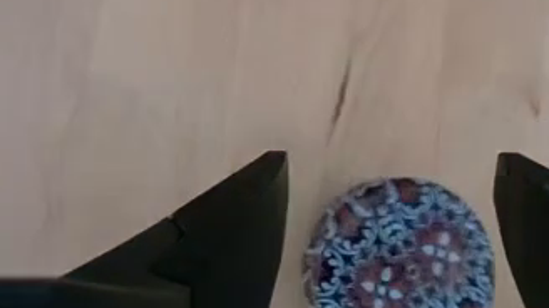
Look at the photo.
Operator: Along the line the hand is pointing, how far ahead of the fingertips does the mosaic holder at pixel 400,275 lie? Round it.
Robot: 2 inches
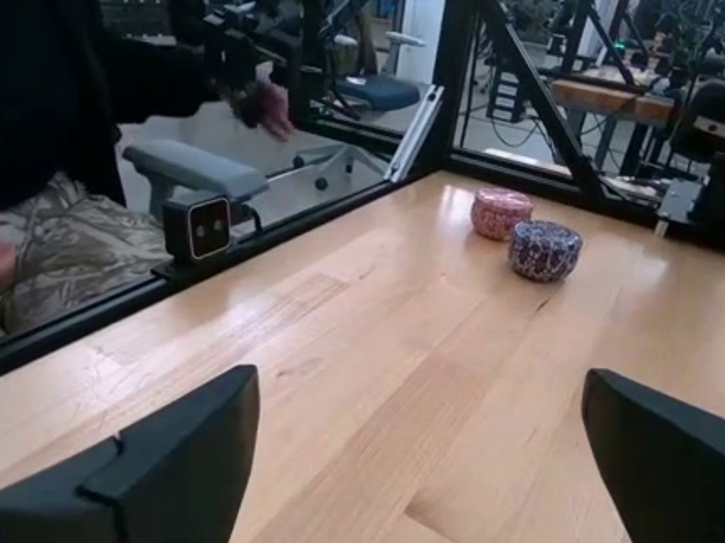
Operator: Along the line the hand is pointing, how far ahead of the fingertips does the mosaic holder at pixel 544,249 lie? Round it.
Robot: 14 inches
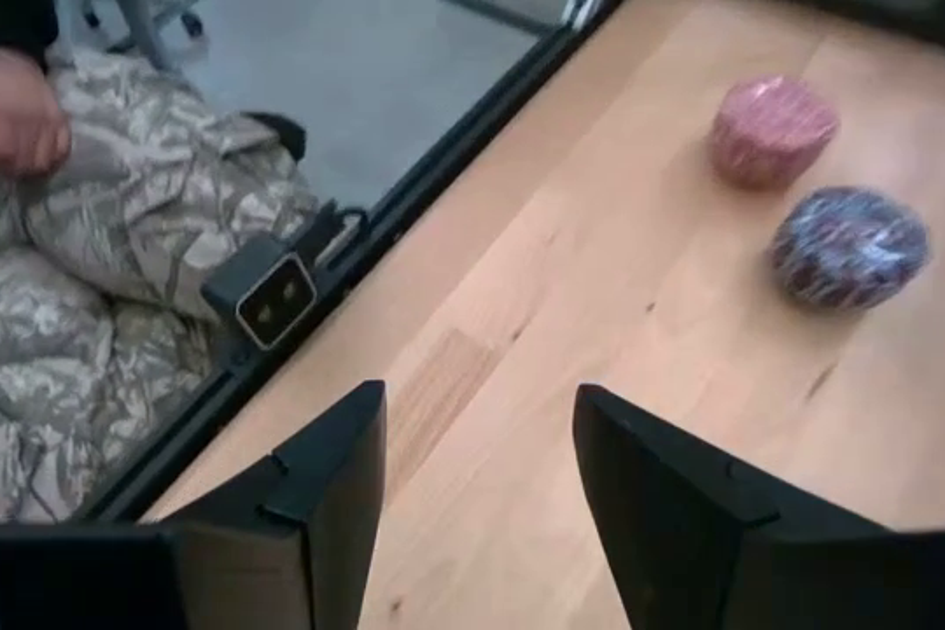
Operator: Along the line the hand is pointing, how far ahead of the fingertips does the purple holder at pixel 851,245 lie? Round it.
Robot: 7 inches
